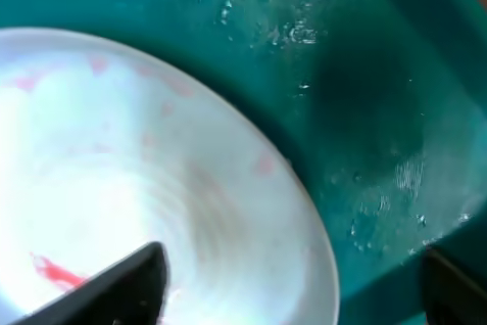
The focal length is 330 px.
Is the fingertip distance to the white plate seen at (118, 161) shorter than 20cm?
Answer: yes
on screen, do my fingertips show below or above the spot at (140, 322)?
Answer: above
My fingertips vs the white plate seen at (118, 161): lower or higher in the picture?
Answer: lower
